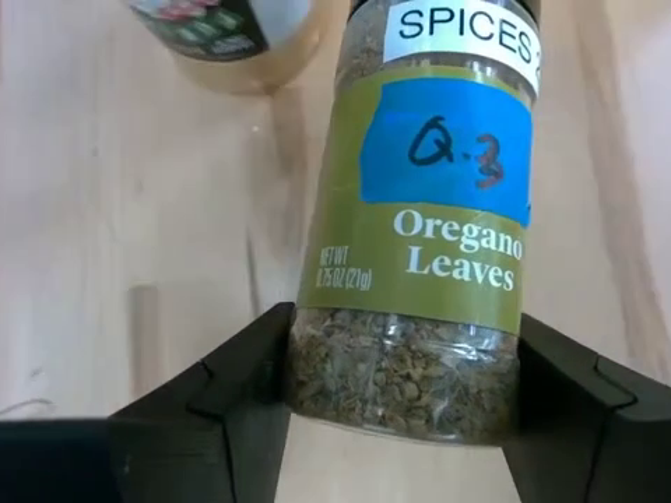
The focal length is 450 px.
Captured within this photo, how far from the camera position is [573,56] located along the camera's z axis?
0.149 m

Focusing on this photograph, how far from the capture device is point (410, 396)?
2.79 inches

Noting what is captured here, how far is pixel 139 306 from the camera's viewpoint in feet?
0.515

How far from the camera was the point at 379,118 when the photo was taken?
0.084m

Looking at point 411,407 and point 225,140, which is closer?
point 411,407

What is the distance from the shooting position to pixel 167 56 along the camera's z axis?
0.537ft

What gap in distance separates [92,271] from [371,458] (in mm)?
113

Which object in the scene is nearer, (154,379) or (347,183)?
(347,183)

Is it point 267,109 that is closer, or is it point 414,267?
point 414,267

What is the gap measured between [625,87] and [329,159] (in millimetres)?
117

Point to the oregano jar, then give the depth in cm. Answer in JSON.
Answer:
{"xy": [421, 222], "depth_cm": 7.7}

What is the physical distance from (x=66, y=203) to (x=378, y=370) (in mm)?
140

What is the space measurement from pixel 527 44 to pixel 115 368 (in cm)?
15.4

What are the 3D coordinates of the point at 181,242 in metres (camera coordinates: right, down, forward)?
(-0.052, -0.003, 0.157)

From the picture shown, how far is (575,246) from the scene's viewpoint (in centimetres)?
14.4

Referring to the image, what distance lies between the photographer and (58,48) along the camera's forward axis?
0.168m

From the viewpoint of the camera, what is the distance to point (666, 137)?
14.4 cm

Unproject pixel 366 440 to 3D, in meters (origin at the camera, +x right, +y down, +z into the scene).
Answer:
(0.010, 0.060, 0.146)
